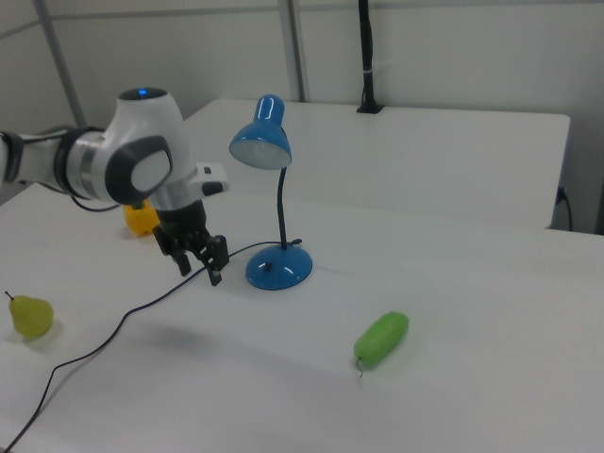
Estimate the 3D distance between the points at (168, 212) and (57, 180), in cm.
17.2
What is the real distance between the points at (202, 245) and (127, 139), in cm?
24.3
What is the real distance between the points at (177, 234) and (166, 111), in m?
0.206
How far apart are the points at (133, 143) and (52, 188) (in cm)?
14.9
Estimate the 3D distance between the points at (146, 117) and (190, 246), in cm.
24.5
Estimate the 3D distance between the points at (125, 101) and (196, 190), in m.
0.169
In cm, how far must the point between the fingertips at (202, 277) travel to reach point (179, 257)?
5.5
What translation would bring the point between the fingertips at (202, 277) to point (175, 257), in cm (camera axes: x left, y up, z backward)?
4.4, 3.8, 1.9
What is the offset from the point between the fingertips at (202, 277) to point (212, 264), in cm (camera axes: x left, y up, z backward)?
-2.7, 2.7, 5.4
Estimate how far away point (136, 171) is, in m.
0.756
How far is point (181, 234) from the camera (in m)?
0.913
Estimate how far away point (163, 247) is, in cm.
100.0
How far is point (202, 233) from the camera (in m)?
0.932
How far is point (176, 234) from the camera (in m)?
0.914
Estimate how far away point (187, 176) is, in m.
0.863
